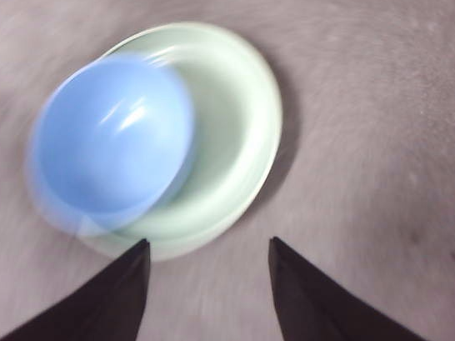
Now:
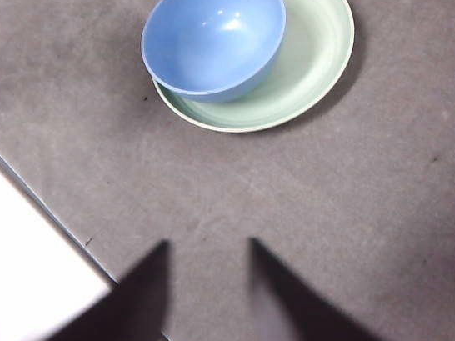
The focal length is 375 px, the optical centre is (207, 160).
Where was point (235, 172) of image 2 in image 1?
[181, 299]
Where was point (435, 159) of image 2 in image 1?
[414, 241]
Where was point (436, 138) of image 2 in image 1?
[408, 212]
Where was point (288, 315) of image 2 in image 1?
on the gripper
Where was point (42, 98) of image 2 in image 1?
out of view
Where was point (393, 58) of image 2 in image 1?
[334, 115]
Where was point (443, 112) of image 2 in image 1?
[410, 175]
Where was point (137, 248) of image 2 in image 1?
out of view
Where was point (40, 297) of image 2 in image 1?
out of view
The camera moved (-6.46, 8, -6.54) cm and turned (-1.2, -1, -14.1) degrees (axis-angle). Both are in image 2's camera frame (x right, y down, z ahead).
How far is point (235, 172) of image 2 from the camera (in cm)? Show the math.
Same point in image 1: (181, 299)
Lens distortion: small
With the camera's turn undone = (181, 299) rotated by (1.2, 1, 14.1) degrees = (156, 280)
Shift in y = 280 − 172 = 108 px
Pixels from centre = 280 − 160 = 120 px
Depth = (focal length × move down − pixels from centre × move ahead) / shift = (375 × 8 − 120 × (-6.54)) / 108 = (3000 − (-784.8)) / 108 = 3784.8 / 108 = 35.0 cm
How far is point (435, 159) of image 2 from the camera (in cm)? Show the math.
Same point in image 1: (414, 241)
Lens distortion: small
With the camera's turn undone = (414, 241) rotated by (1.2, 1, 14.1) degrees = (396, 282)
Shift in y = 282 − 159 = 123 px
Pixels from centre = 282 − 160 = 122 px
Depth = (focal length × move down − pixels from centre × move ahead) / shift = (375 × 8 − 122 × (-6.54)) / 123 = (3000 − (-797.88)) / 123 = 3797.88 / 123 = 30.9 cm
